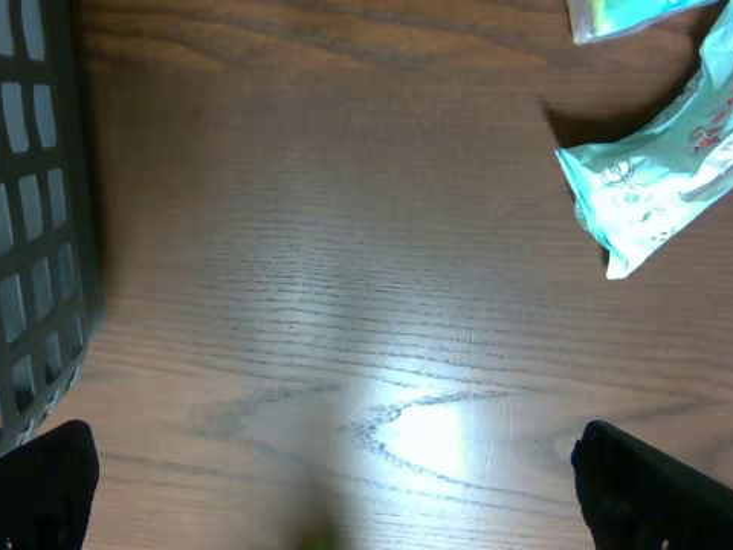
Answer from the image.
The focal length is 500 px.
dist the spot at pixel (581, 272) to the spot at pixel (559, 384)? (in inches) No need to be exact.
3 inches

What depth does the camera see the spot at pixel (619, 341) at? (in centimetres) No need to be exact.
29 centimetres

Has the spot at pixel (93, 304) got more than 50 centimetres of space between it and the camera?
no

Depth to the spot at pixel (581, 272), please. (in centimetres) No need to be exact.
28 centimetres

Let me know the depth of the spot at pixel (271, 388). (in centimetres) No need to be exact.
31 centimetres

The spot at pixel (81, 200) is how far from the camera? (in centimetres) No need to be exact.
25 centimetres

